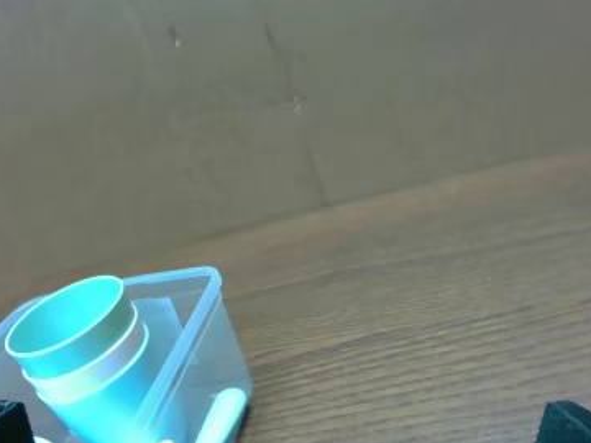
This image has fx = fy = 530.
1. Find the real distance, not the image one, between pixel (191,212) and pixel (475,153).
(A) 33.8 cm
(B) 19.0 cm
(A)
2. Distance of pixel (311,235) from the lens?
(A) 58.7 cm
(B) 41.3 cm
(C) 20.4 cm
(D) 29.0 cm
(A)
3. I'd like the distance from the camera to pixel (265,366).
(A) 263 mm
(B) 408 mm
(B)
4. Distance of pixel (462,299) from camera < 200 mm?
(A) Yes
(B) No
(B)
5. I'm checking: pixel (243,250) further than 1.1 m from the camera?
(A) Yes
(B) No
(B)
